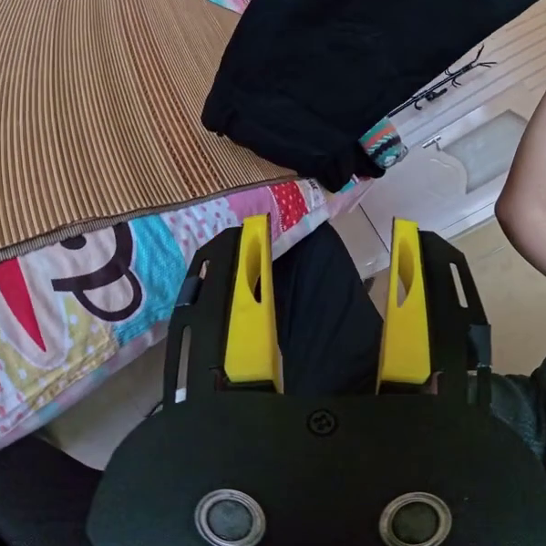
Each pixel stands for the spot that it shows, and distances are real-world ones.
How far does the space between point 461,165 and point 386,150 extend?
1.446 metres

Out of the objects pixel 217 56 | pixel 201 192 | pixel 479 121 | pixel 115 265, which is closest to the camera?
pixel 115 265

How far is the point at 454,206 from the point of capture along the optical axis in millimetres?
1626

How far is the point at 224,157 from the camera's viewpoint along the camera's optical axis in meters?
0.350

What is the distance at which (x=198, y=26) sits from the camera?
1.409ft

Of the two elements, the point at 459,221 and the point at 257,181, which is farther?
the point at 459,221

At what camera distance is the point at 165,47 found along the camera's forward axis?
0.333 metres

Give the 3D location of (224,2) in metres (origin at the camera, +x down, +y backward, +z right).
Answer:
(-0.966, -0.608, -0.260)

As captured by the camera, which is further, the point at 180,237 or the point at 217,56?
the point at 217,56

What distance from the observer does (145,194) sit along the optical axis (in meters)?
0.253

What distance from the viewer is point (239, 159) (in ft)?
1.203

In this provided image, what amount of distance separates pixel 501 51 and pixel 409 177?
1.361m

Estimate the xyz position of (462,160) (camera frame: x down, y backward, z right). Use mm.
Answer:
(-815, -1442, 1419)

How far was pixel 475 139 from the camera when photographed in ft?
4.309

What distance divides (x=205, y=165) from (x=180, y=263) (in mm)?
144

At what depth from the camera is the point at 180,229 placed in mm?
268

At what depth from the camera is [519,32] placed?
70.5cm

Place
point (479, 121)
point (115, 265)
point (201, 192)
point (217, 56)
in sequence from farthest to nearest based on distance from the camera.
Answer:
point (479, 121) → point (217, 56) → point (201, 192) → point (115, 265)

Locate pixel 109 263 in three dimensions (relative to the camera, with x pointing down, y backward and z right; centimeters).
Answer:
(-0.2, -21.0, -14.6)

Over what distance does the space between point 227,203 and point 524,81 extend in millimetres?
2349

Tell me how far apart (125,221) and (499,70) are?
2403 millimetres

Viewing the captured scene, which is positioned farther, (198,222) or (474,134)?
(474,134)

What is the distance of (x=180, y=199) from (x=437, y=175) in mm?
2021
